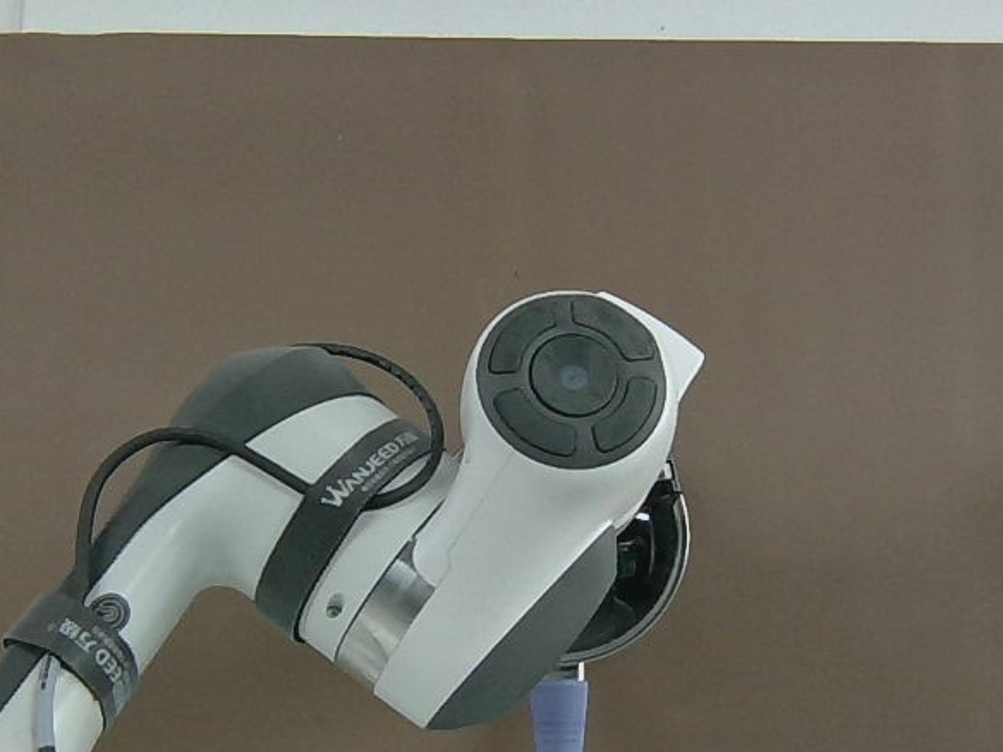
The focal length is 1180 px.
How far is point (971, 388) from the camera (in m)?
0.90
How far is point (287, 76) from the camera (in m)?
0.93
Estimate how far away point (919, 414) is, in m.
0.89
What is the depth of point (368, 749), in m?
0.85
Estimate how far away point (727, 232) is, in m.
0.91
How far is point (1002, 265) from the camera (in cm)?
90.6
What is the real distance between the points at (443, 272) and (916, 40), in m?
0.42
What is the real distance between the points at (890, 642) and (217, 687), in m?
0.49
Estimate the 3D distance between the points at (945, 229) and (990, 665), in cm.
33.6
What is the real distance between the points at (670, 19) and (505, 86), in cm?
14.4
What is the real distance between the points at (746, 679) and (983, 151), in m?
0.45
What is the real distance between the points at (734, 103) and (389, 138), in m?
0.27
